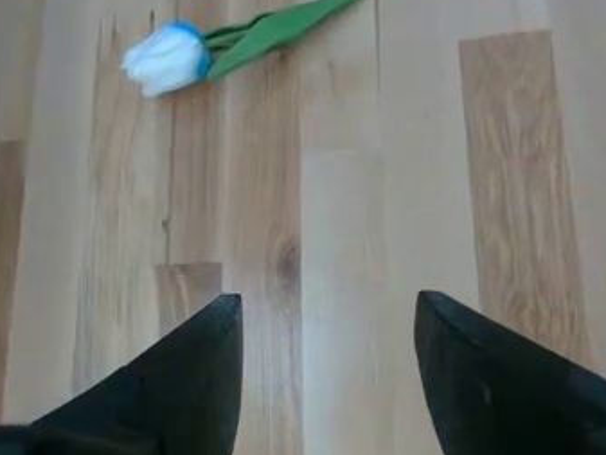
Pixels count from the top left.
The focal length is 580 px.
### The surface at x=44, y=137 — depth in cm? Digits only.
35.9

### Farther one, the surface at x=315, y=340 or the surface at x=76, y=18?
surface at x=76, y=18

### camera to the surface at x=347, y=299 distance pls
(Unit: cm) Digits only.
29.8

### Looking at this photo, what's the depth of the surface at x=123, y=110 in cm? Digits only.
35.1

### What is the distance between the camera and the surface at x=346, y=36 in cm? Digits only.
32.9

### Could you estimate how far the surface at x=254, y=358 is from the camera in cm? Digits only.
30.2

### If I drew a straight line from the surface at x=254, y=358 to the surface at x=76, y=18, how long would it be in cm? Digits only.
25.0

